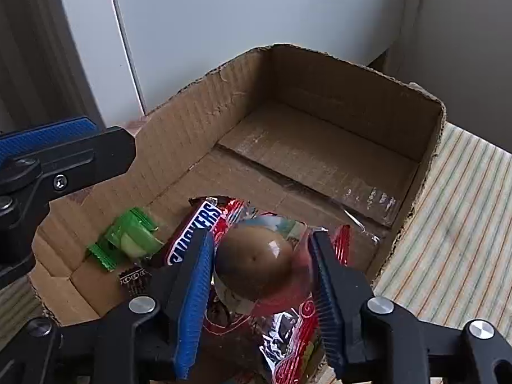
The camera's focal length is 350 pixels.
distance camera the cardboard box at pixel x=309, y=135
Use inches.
11.3 in
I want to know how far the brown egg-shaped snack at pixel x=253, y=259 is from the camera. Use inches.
3.9 in
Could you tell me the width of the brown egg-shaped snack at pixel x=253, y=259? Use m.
0.024 m
